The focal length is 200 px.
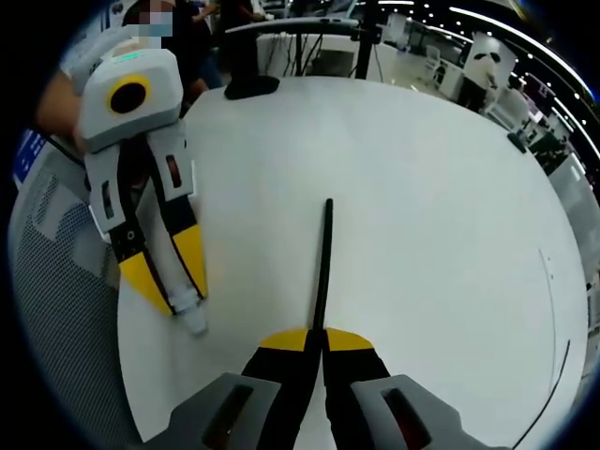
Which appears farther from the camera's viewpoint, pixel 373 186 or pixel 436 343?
pixel 373 186

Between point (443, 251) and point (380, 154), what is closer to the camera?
point (443, 251)

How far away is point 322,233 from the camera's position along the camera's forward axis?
15.7 centimetres

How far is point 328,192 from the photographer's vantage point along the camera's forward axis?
177mm

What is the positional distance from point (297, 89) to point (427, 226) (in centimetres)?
31.6

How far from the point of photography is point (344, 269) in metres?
0.144

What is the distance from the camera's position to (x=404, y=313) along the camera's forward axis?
0.129 metres

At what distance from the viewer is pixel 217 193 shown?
17.4 centimetres

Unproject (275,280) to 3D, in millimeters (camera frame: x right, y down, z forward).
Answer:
(-24, 34, 138)

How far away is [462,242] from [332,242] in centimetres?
13.9

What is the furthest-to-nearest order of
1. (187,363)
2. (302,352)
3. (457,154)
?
1. (457,154)
2. (187,363)
3. (302,352)

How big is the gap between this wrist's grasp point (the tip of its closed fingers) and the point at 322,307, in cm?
1.4

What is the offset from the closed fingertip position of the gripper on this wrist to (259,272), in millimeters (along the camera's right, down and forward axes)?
(-40, -33, 16)

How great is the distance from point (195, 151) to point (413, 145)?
0.942 feet

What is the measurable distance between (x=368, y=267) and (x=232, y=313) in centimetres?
10.6

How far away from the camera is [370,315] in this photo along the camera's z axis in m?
0.128

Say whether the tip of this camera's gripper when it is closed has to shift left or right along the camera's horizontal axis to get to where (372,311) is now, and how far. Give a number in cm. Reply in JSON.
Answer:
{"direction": "right", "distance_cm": 4.2}

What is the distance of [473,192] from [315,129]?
0.748 feet

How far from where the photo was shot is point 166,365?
9.9cm

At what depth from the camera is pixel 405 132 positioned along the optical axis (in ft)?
0.784

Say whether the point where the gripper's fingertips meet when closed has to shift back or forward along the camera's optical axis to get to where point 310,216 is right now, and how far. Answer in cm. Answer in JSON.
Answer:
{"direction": "forward", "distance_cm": 3.9}

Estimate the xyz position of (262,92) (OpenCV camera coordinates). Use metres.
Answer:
(-0.079, -0.243, 0.274)

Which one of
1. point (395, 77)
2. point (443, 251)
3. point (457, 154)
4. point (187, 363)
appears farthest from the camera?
point (395, 77)

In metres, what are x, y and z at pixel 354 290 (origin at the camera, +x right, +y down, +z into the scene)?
(0.033, 0.041, 0.137)

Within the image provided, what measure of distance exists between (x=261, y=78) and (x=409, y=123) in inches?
10.57

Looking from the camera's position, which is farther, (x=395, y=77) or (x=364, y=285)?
(x=395, y=77)

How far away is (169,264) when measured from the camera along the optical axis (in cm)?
13.9
